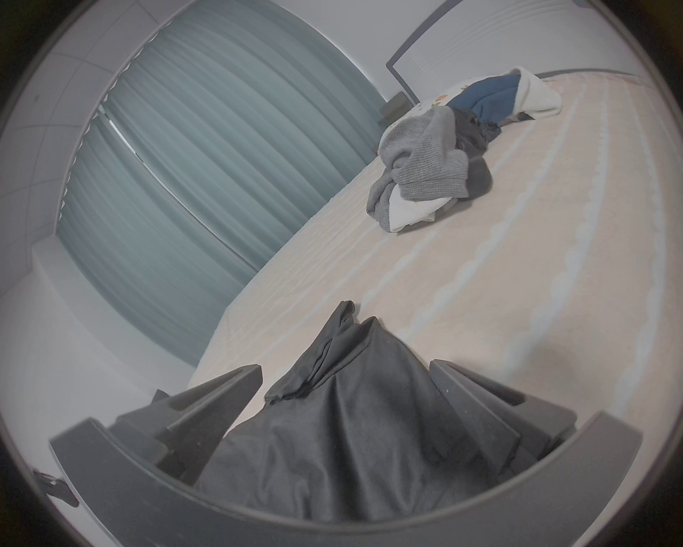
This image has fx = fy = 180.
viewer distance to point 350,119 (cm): 115.5
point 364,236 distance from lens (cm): 34.2
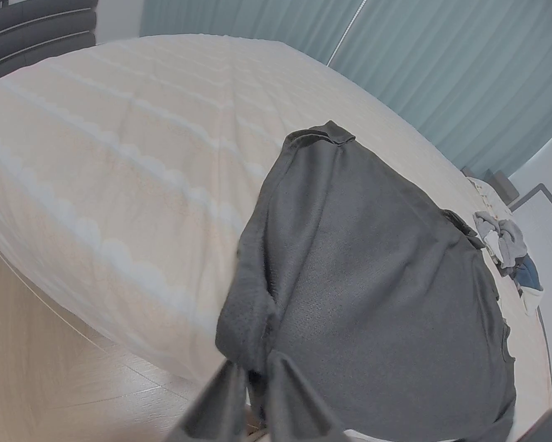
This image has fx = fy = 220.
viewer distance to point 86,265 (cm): 10.6
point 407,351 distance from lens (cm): 14.7
